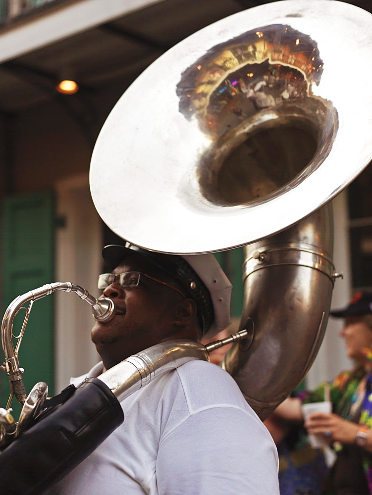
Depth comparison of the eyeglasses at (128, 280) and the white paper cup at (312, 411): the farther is the white paper cup.
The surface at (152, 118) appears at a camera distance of 1.98 m.
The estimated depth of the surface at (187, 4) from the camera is 3.28 m.
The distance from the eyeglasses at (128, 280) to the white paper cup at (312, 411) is 1.06 m.
